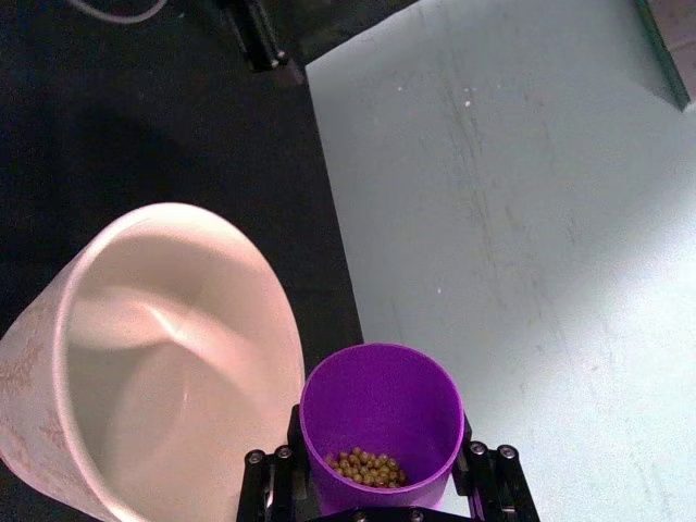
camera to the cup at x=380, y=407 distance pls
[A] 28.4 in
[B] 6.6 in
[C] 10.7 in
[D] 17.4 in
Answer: B
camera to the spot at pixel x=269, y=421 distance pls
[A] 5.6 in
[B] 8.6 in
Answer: B
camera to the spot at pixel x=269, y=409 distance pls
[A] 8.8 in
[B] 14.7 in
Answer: A
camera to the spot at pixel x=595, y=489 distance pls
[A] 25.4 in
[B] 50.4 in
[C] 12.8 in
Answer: A
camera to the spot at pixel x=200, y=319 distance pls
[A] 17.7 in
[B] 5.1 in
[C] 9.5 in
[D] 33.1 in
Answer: C
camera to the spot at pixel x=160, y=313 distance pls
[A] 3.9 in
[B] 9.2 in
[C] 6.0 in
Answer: B
